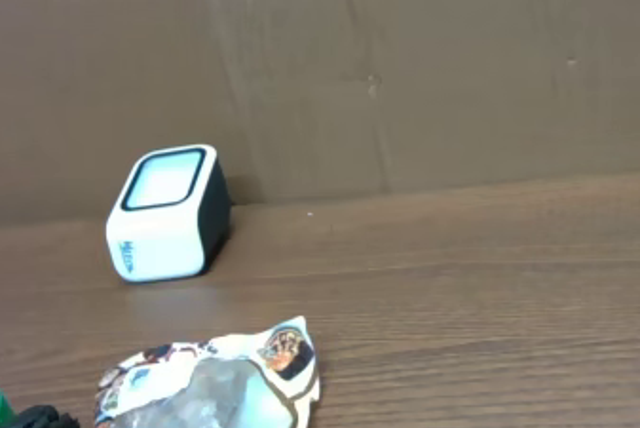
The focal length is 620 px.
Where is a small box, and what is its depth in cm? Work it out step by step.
Position in the image: (168, 219)
Edges: (106, 222), (230, 204)
Apparent size = √((230 − 106)² + (222 − 204)²) = 125 px
Real size ≈ 11.6 cm
Depth = focal length × real size ÷ apparent size = 620 × 11.6 ÷ 125 = 57.5 cm
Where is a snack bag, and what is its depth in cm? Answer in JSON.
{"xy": [202, 417], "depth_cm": 34.4}
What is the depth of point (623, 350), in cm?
37.3
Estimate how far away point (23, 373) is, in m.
0.47
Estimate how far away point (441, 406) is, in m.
0.36
